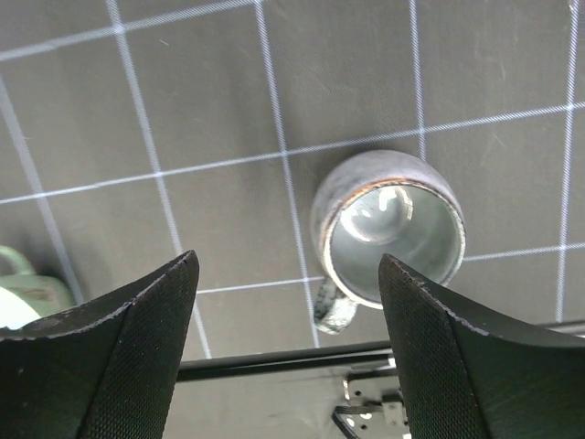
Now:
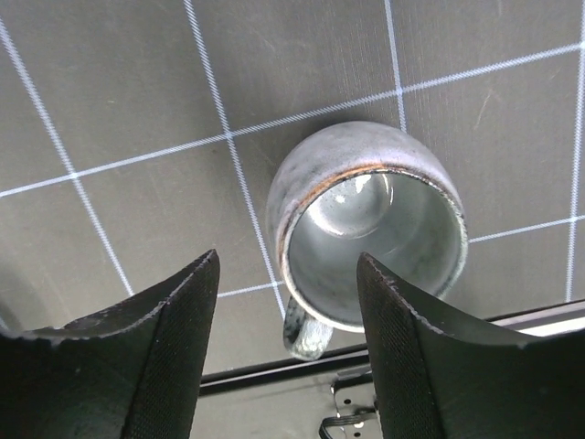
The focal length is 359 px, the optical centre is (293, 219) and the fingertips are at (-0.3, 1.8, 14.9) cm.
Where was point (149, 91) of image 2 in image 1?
[227, 114]
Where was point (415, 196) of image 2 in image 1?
[428, 213]
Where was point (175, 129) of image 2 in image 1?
[242, 145]
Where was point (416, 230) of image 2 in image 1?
[428, 239]
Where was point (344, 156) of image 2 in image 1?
[377, 172]
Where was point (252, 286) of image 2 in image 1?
[287, 280]
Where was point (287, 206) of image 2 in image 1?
[333, 204]
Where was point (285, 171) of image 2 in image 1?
[330, 181]
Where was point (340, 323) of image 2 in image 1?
[365, 300]
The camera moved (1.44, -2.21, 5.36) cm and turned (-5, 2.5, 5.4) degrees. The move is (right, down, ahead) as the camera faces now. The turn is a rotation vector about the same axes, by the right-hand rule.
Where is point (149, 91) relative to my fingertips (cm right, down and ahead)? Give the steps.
Same point in image 1: (227, 114)
Lens distortion: small
Corrected for the turn = (227, 114) rotated by (5, -2.5, -5.4) degrees = (197, 86)
Shift in x = 197 - 149 = 48 px
Pixels from centre = 197 - 293 = -96 px
Depth = (focal length * move right - pixels from centre * move ahead) / shift = (359 * 1.44 - (-96) * 5.36) / 48 = (516.96 - (-514.56)) / 48 = 1031.52 / 48 = 21.5 cm
Right of the camera = (x - centre x) * depth / focal length = (149 - 293) * 21.5 / 359 = -8.6 cm
Down from the camera = (y - centre y) * depth / focal length = (91 - 219) * 21.5 / 359 = -7.7 cm
Offset = (right, down, depth) - fingertips = (-8.6, -7.7, 21.5) - (-0.3, 1.8, 14.9) = (-8.3, -9.5, 6.6) cm
If I closed now, would that point be between the fingertips? no
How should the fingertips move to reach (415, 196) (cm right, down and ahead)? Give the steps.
Same point in image 1: (428, 213)
Lens distortion: small
Corrected for the turn = (428, 213) rotated by (5, -2.5, -5.4) degrees = (409, 170)
Shift in y = 170 - 196 = -26 px
Pixels from centre = 170 - 219 = -49 px
Depth = (focal length * move down - pixels from centre * move ahead) / shift = (359 * (-2.21) - (-49) * 5.36) / (-26) = (-793.39 - (-262.64)) / (-26) = -530.75 / (-26) = 20.4 cm
Right of the camera = (x - centre x) * depth / focal length = (415 - 293) * 20.4 / 359 = 6.9 cm
Down from the camera = (y - centre y) * depth / focal length = (196 - 219) * 20.4 / 359 = -1.3 cm
Offset = (right, down, depth) - fingertips = (6.9, -1.3, 20.4) - (-0.3, 1.8, 14.9) = (7.2, -3.1, 5.5) cm
If I closed now, would that point be between the fingertips? no
